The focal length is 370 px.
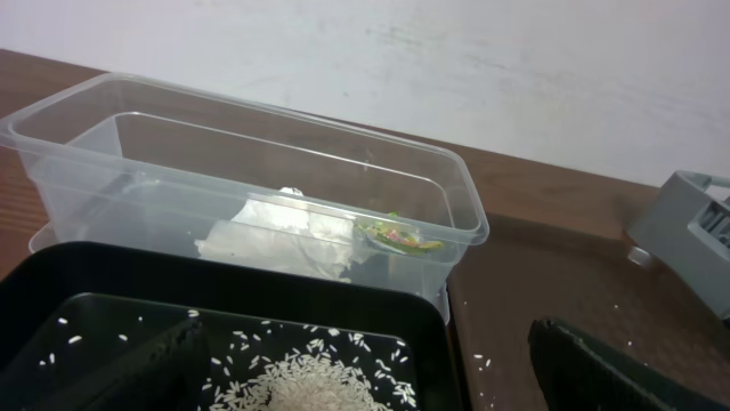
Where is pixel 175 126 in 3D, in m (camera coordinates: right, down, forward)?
(-0.176, -0.073, 0.337)

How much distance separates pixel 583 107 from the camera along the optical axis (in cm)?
60.1

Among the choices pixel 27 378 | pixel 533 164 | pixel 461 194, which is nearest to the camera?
pixel 27 378

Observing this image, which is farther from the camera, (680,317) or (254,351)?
(680,317)

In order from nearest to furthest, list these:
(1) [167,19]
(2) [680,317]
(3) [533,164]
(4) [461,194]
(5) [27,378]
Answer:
(5) [27,378] → (4) [461,194] → (2) [680,317] → (1) [167,19] → (3) [533,164]

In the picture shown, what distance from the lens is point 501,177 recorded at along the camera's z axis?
0.567m

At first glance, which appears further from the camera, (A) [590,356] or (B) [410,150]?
(B) [410,150]

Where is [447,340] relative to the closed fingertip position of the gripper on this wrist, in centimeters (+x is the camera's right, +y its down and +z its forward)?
(5.4, 5.6, 15.2)

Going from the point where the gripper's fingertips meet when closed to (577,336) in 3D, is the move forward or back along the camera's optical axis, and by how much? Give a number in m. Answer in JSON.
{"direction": "back", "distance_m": 0.018}

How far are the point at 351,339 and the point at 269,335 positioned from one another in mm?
60

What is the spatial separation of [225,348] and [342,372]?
0.080m

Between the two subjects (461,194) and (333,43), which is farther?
(333,43)

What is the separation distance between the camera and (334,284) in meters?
0.261

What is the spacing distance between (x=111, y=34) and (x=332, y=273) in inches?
20.21

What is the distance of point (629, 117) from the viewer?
2.005ft

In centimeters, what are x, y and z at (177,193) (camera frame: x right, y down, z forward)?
(-11.9, -0.8, 23.1)

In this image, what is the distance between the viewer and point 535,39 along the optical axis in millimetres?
541

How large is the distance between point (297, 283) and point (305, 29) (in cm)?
40.6

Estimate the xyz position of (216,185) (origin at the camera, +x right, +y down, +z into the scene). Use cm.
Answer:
(-9.2, -1.2, 22.4)

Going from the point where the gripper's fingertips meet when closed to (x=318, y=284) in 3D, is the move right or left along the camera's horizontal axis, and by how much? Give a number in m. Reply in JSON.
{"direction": "left", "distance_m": 0.033}

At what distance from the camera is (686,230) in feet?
1.454

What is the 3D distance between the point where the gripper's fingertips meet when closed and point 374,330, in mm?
196

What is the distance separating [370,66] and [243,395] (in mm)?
470

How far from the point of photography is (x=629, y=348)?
0.333 meters

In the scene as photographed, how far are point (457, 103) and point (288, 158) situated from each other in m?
0.344

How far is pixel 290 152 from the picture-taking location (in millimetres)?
350

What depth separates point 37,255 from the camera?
0.224 meters
